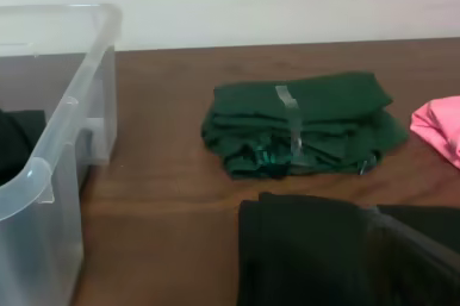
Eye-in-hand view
In the left-right direction, the folded green garment at (302, 122) is displaced from the claw by 11.4 cm right.
The forward offset of the folded green garment at (302, 122) from the gripper's fingertips along the tool axis is 23.7 cm.
